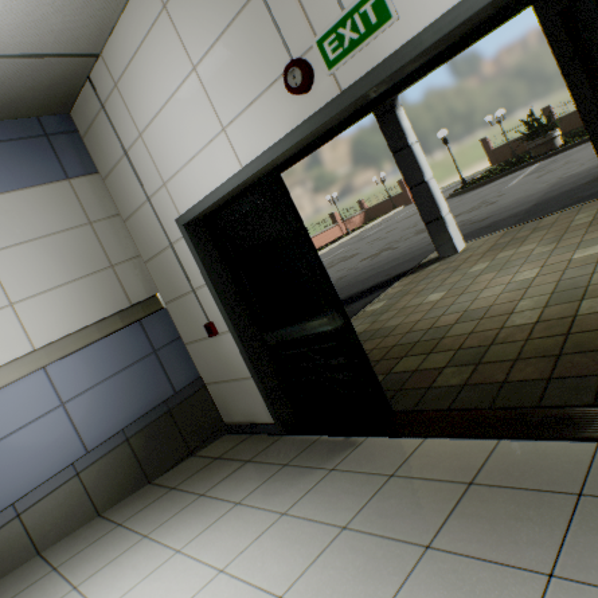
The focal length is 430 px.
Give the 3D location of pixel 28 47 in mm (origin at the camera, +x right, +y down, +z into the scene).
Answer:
(-2128, -1980, 3113)

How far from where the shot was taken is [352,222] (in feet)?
121

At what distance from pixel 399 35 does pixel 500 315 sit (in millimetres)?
3220

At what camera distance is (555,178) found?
1224 cm

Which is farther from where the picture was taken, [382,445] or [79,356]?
[79,356]

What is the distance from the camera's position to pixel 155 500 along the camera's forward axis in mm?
3690

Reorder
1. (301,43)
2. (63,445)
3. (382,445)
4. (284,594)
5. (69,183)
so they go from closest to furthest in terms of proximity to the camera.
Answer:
(284,594), (301,43), (382,445), (63,445), (69,183)

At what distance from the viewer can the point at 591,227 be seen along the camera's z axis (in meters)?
6.08

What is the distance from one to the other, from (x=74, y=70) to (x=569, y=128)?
31802 millimetres

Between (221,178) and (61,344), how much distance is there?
2136 millimetres

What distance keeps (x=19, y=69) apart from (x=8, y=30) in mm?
495

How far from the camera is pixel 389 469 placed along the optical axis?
9.36 ft

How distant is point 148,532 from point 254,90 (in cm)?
322

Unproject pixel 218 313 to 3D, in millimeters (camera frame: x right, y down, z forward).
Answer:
(-792, 130, 4107)

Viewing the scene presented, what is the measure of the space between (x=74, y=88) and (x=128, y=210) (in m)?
1.27

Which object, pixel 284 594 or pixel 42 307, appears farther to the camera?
pixel 42 307

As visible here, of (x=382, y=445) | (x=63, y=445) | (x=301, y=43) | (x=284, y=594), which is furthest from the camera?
(x=63, y=445)

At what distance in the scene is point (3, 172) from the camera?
3.80 meters

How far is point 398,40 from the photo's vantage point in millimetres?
2179

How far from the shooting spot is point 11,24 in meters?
2.81

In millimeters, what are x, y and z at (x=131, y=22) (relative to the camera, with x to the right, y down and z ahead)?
(-1371, -2254, 3267)

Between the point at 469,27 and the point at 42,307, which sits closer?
the point at 469,27

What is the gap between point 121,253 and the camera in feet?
14.6
